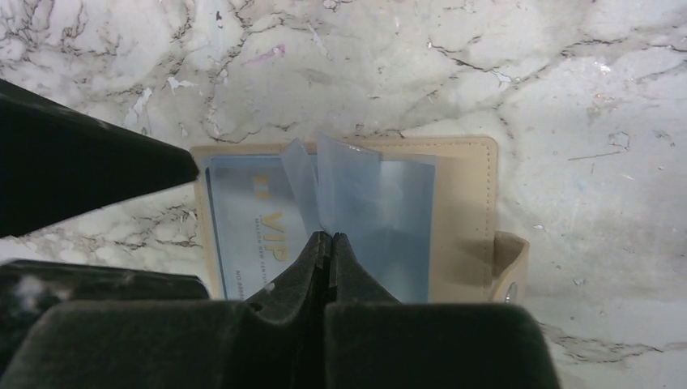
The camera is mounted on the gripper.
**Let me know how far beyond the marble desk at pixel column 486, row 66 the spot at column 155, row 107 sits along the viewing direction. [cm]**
about 6.3cm

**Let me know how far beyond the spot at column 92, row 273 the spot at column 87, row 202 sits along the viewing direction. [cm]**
about 5.0cm

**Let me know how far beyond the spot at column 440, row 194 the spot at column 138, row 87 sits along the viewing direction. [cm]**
about 4.6cm

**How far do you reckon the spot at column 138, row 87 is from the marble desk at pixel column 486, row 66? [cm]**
about 19.0cm

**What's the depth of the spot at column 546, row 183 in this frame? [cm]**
about 14.3cm

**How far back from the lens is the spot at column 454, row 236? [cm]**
about 16.1cm

